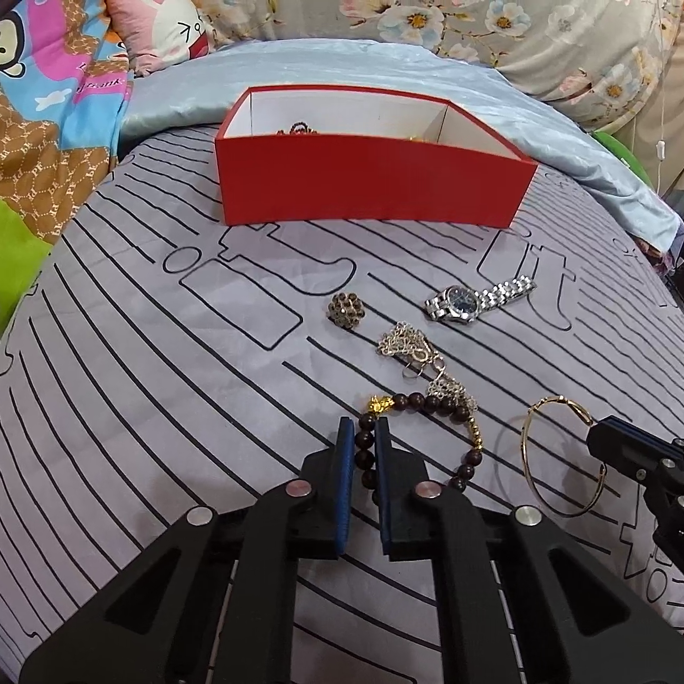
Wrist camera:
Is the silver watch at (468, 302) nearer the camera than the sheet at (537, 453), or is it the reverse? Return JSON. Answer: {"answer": "sheet"}
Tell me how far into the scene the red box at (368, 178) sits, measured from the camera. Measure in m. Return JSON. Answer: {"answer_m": 0.189}
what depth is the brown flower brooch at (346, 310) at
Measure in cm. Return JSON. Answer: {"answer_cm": 16.1}
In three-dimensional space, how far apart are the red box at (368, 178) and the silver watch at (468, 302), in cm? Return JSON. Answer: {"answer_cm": 10.0}
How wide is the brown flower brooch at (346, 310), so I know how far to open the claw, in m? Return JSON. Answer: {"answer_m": 0.019}
